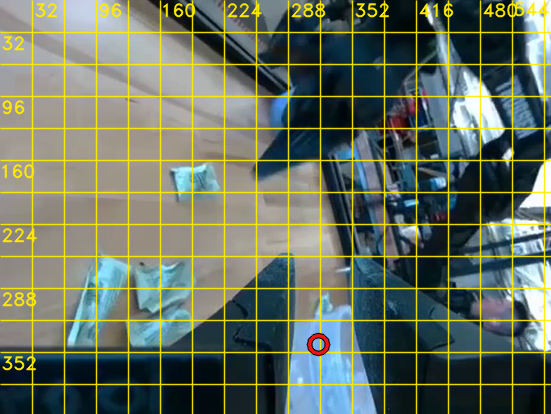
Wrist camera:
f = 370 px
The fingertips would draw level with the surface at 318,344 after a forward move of 0.15 m.
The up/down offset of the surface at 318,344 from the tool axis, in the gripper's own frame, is 0.15 m down.
